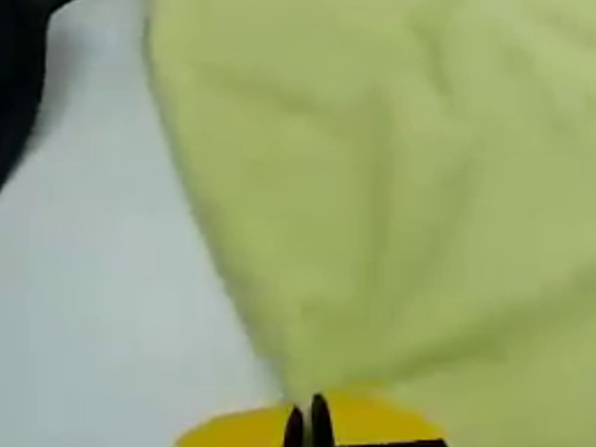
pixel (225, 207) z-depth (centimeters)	14.9
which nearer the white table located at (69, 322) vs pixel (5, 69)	white table located at (69, 322)
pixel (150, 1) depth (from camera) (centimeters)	18.4
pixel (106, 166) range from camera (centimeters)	15.5
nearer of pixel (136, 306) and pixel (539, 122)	pixel (136, 306)
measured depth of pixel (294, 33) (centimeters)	17.5
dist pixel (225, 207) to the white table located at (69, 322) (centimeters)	6.1
